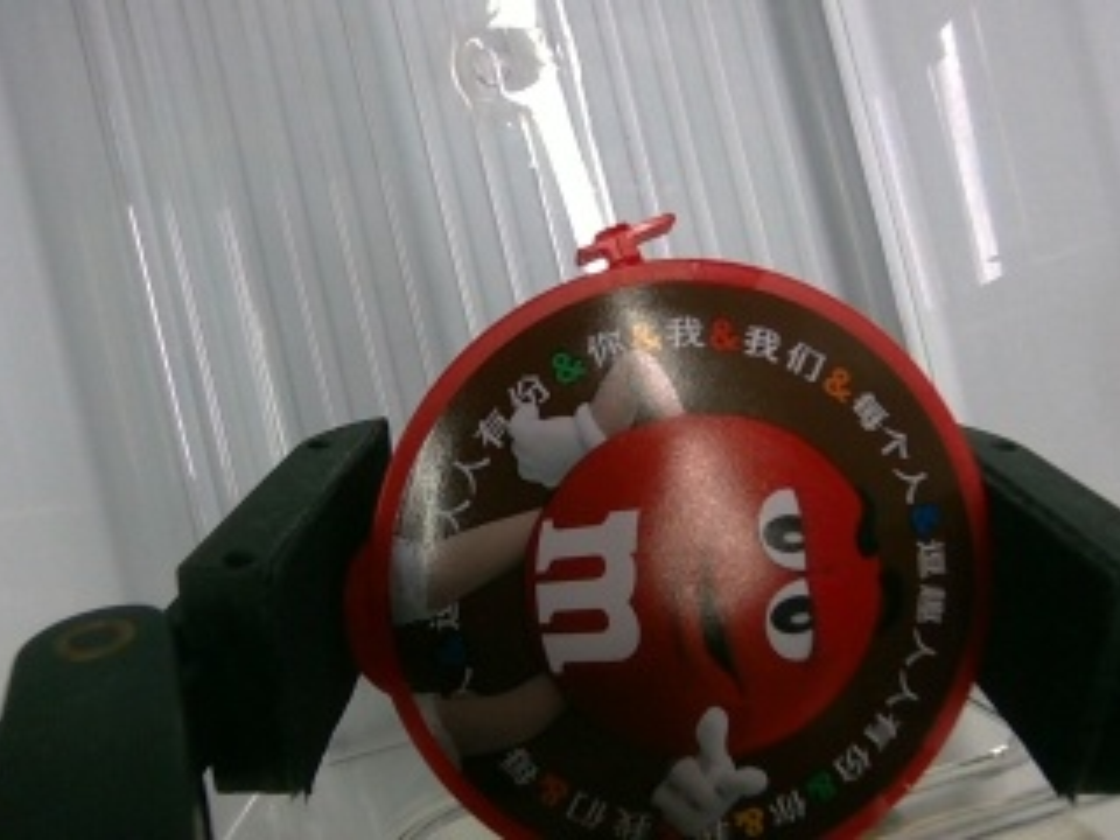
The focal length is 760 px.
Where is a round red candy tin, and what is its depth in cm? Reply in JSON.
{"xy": [673, 579], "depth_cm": 6.4}
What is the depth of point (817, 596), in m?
0.066
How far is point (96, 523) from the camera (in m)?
0.144
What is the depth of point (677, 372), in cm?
6.5
